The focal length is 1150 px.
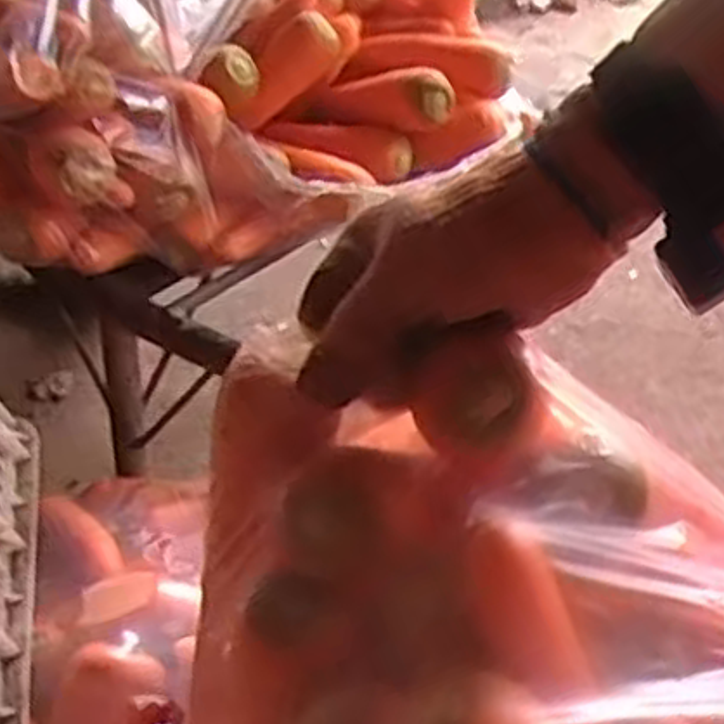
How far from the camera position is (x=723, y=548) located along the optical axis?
0.502 meters

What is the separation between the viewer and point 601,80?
0.428 m

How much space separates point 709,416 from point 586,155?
106.5cm

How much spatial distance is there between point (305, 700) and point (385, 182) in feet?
2.107

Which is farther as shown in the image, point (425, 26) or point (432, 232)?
point (425, 26)

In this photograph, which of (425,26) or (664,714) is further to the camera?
(425,26)

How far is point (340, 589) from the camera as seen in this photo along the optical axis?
0.473m

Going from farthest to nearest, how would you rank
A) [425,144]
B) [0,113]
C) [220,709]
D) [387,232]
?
[425,144]
[0,113]
[220,709]
[387,232]

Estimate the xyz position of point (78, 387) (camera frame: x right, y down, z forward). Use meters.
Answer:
(-0.329, 0.030, 1.368)

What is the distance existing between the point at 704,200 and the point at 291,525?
210mm

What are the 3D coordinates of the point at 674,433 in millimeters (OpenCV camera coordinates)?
(374, 86, 1355)

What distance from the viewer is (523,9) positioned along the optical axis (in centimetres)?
263.9

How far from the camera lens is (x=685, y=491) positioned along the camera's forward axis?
1.649 ft

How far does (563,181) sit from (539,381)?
0.290ft

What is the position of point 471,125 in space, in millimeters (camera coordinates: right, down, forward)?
(104, -223, 1088)

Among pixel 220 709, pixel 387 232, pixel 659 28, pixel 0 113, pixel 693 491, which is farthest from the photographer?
pixel 0 113

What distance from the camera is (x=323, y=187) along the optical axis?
38.63 inches

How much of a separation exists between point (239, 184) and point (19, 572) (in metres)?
0.416

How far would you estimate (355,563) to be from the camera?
471 millimetres

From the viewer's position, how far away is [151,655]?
0.686 metres

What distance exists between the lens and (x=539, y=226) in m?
0.434

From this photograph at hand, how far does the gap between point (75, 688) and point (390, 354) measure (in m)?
0.342

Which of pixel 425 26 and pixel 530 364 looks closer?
pixel 530 364
